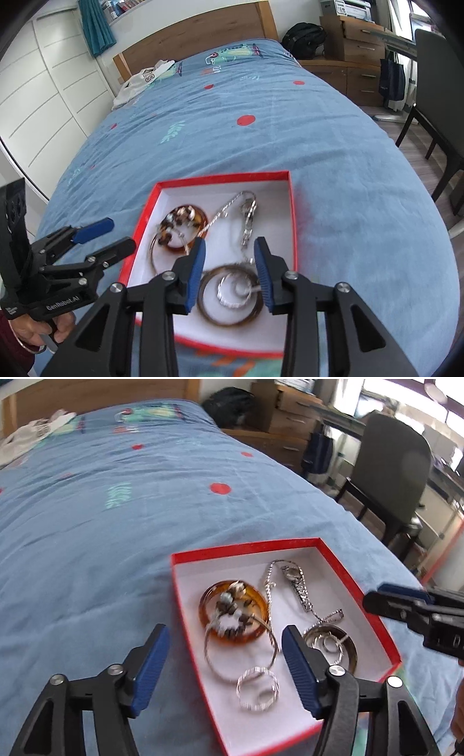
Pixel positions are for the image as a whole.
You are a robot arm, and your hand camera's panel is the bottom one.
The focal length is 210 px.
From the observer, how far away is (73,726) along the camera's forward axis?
0.04 m

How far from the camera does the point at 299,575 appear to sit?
261mm

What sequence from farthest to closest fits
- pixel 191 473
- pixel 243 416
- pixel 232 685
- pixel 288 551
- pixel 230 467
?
pixel 243 416 → pixel 230 467 → pixel 191 473 → pixel 288 551 → pixel 232 685

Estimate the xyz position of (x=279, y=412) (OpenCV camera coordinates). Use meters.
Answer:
(0.364, -1.160, 1.249)

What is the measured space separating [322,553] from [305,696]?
239mm

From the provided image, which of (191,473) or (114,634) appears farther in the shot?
(191,473)

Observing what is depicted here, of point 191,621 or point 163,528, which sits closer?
point 191,621

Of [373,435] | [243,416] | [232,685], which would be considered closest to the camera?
[232,685]

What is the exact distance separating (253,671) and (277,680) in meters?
0.03

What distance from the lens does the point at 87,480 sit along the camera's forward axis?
0.37 meters

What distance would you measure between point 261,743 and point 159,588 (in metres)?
0.19

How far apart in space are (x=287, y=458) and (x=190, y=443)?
4.101 ft

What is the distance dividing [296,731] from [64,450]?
1.02 metres

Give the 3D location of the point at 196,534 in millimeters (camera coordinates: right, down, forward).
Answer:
(-49, -46, 293)

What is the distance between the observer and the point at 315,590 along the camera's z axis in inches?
10.36

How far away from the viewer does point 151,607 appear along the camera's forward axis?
0.665 feet

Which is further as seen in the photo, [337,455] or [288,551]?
[337,455]

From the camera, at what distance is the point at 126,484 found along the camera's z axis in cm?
37.7

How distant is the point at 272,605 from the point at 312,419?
6.000 feet

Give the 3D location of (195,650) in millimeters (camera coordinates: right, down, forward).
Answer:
(-33, 77, 185)

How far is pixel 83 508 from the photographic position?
30.4 centimetres

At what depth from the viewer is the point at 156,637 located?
0.318 ft

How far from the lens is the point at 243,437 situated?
1.33 m
